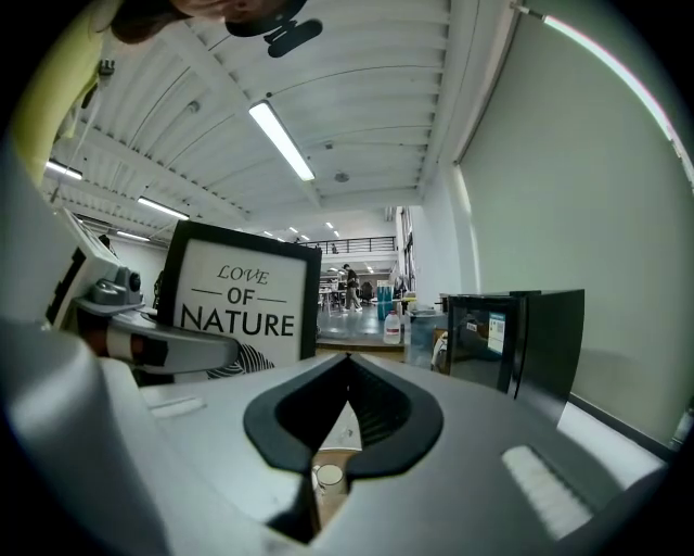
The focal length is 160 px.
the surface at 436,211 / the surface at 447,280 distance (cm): 100
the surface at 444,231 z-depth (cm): 188
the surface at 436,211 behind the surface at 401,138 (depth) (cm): 44
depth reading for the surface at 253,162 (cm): 192
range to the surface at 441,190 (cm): 179
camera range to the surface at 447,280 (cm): 184
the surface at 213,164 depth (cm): 176
